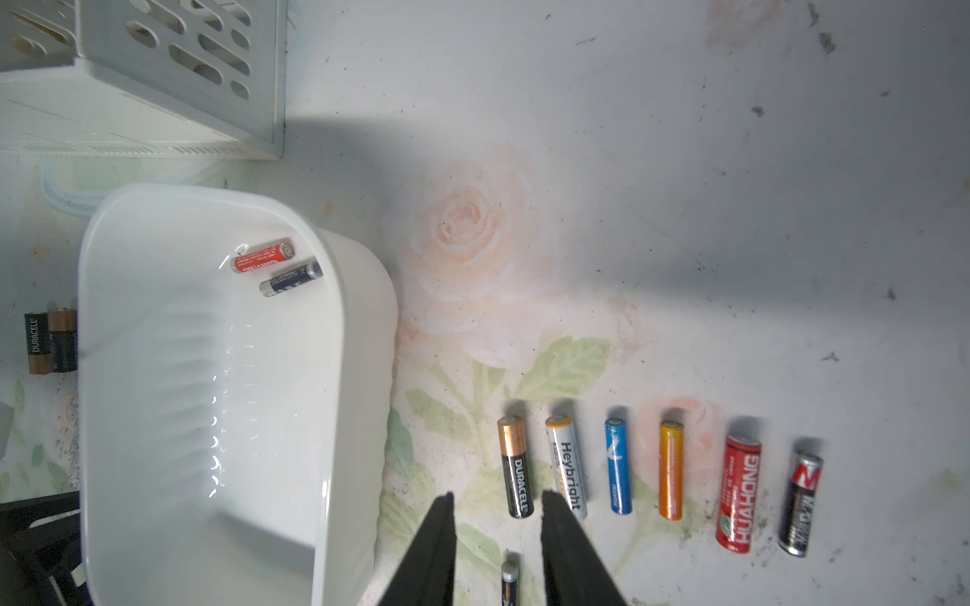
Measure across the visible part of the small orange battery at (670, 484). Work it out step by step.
Real size ≈ 4.5 cm
Opposite edges: (670, 520), (671, 420)
Apparent size = √((671 - 670)² + (520 - 420)²) = 100 px
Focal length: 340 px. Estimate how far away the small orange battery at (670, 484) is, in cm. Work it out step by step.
Depth = focal length × real size / apparent size = 340 × 4.5 / 100 = 15.3 cm
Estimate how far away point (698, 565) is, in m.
0.17
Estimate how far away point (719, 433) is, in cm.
16.4
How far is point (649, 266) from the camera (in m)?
0.17
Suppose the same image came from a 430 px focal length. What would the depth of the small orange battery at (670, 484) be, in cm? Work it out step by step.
Depth = focal length × real size / apparent size = 430 × 4.5 / 100 = 19.4 cm
